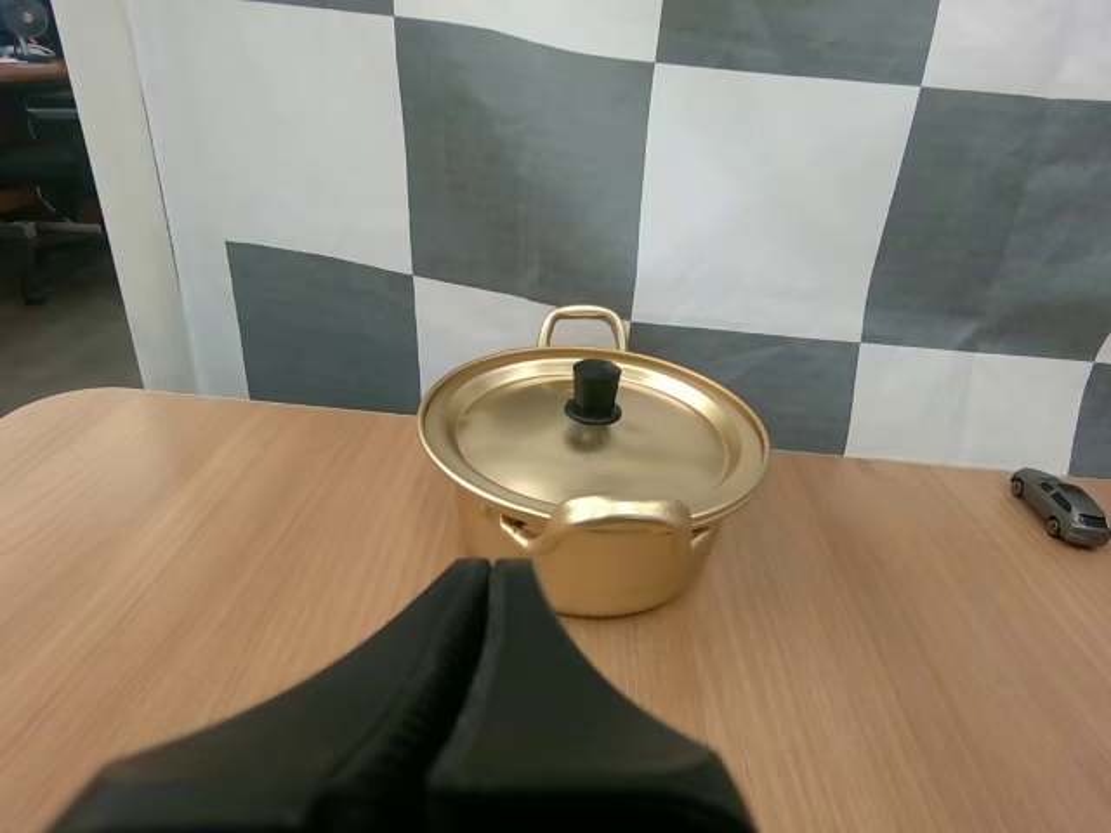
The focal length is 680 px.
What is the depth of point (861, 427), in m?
0.462
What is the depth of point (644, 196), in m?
0.427
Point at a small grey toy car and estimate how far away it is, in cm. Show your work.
Location: (1073, 516)
Endpoints: (1045, 522), (1080, 488)
Apparent size = √((1080 - 1045)² + (522 - 488)²) = 49 px
Actual size ≈ 2.9 cm
Depth = focal length · actual size / apparent size = 680 · 2.9 / 49 = 40.2 cm
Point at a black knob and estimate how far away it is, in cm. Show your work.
Location: (596, 406)
Endpoints: (592, 360), (592, 424)
Apparent size = 424 - 360 = 64 px
Actual size ≈ 3.1 cm
Depth = focal length · actual size / apparent size = 680 · 3.1 / 64 = 32.9 cm
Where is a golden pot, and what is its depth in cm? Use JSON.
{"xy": [530, 432], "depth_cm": 32.0}
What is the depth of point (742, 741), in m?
0.262
